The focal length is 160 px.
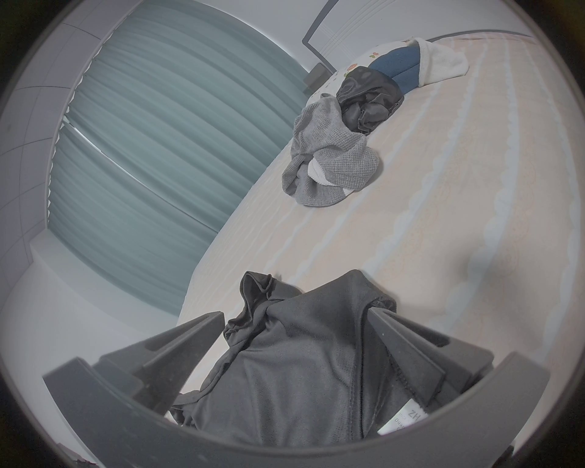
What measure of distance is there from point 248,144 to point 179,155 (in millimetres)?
609

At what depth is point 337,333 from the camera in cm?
11.1

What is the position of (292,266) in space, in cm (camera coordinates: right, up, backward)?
(0.0, -4.6, -22.4)

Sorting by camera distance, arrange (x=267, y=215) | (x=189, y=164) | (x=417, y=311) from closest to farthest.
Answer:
(x=417, y=311) → (x=267, y=215) → (x=189, y=164)

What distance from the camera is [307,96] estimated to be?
1131mm

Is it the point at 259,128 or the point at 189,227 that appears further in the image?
the point at 189,227

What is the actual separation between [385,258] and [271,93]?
1.527 m

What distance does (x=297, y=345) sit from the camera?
133 millimetres

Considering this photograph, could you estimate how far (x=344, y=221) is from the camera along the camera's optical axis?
19.2cm

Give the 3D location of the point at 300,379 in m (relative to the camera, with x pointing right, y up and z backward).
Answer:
(0.008, -0.132, -0.113)

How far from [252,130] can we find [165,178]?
0.873 m

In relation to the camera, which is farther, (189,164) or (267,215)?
(189,164)

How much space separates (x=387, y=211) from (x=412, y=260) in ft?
0.204

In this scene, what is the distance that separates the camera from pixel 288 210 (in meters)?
0.336

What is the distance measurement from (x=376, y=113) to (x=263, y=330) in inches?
16.07

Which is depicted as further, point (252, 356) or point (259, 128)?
point (259, 128)

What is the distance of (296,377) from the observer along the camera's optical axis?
11.7 cm

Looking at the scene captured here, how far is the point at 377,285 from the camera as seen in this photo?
0.120m

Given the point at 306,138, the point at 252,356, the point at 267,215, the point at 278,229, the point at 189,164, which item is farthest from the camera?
the point at 189,164

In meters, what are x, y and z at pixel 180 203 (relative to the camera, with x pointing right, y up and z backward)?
(-1.027, 0.282, -1.253)

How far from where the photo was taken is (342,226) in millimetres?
191

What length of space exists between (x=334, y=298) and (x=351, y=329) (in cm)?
3.1

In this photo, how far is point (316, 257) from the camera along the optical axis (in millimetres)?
198
